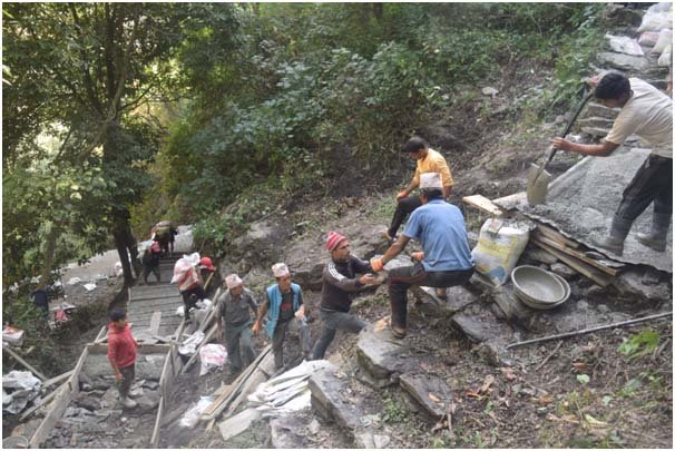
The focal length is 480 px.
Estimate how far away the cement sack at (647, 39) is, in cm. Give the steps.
Edge pixels: (638, 38), (658, 38)
Physical size: about 32.1 cm
Size in pixels = 658 - 638 = 20 px
Depth = focal length * physical size / size in pixels = 480 * 32.1 / 20 = 770.4 cm
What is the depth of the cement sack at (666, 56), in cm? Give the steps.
Edge pixels: (669, 44), (668, 67)
Physical size: about 32.1 cm
Size in pixels = sqrt((669 - 668)^2 + (67 - 44)^2) = 23 px
Depth = focal length * physical size / size in pixels = 480 * 32.1 / 23 = 669.9 cm
